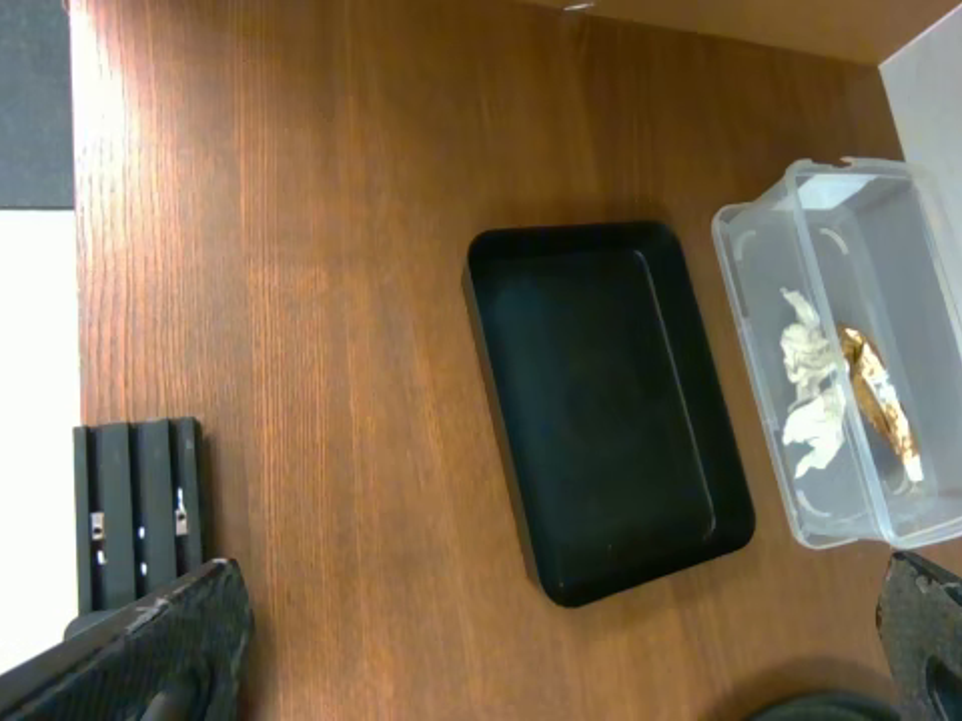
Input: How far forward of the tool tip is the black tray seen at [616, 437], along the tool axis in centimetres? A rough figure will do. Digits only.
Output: 36
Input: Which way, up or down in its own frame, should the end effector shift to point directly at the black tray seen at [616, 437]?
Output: down
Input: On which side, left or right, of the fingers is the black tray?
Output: right
